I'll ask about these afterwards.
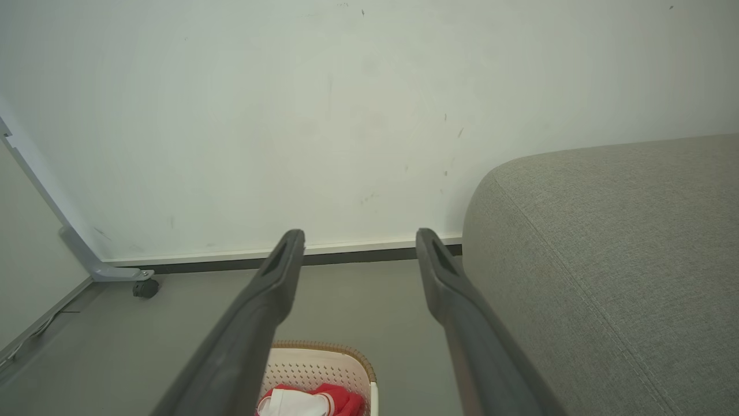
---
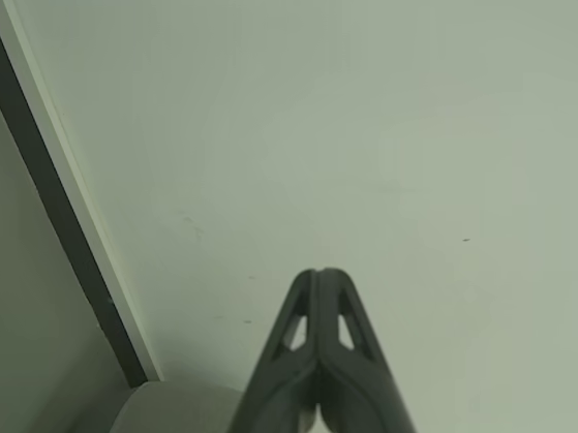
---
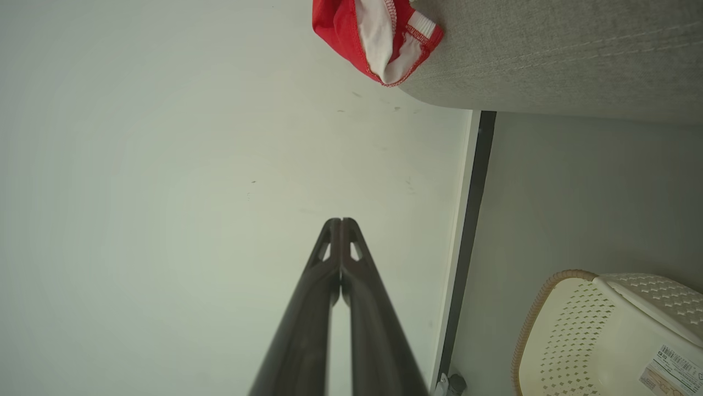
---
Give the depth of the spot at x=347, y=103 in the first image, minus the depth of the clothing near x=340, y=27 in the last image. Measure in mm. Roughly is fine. 358 mm
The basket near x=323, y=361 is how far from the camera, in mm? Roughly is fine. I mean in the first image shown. 461 mm
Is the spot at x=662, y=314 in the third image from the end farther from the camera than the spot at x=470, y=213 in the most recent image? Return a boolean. False
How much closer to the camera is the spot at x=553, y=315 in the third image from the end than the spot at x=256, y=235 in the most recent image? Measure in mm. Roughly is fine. 401 mm
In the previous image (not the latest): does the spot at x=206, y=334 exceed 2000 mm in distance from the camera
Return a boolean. False
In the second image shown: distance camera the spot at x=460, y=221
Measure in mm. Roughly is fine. 669 mm
